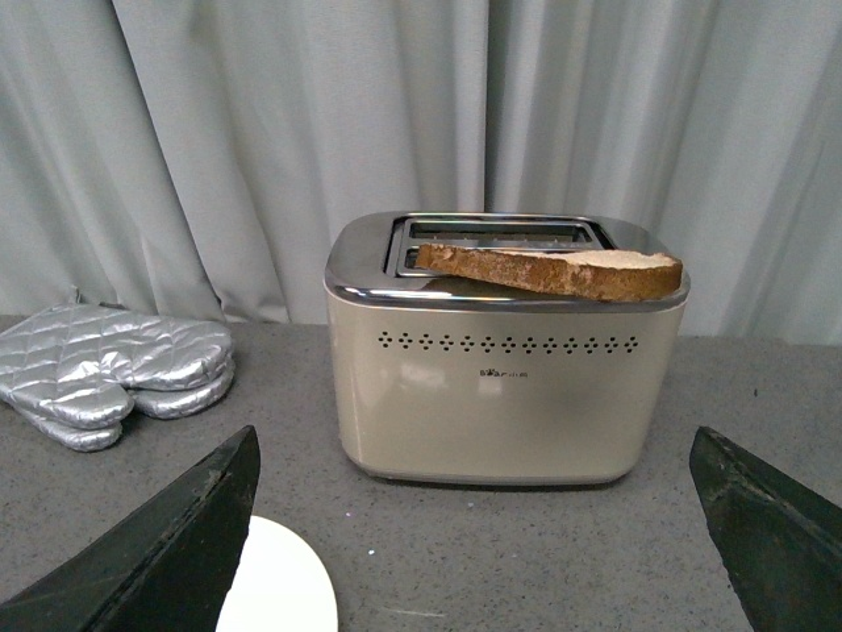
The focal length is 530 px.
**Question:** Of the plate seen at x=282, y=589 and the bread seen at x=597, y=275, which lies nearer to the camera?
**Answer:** The bread

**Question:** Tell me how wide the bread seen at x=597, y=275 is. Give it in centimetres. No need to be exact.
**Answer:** 2 cm

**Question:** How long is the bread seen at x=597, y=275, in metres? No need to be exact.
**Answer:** 0.14 m

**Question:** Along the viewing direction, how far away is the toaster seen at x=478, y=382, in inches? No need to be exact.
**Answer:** 14 in

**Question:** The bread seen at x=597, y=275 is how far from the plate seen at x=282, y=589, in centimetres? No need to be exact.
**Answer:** 28 cm

